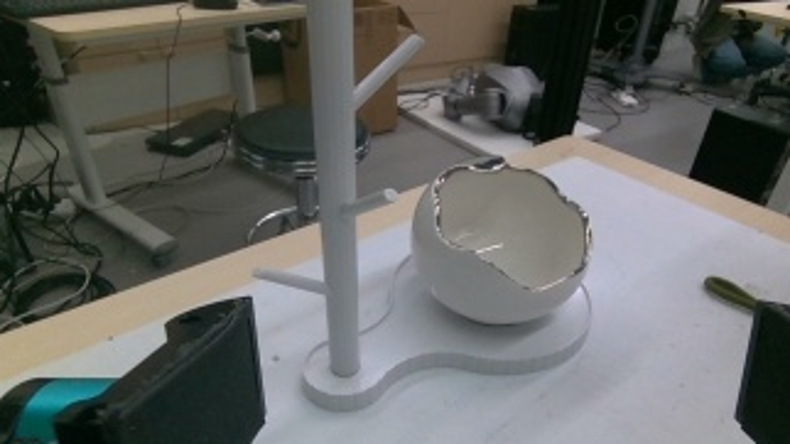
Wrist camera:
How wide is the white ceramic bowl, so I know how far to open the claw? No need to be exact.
5 inches
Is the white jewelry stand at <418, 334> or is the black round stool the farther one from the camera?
The black round stool
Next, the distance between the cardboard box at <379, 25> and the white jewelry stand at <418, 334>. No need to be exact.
88 inches
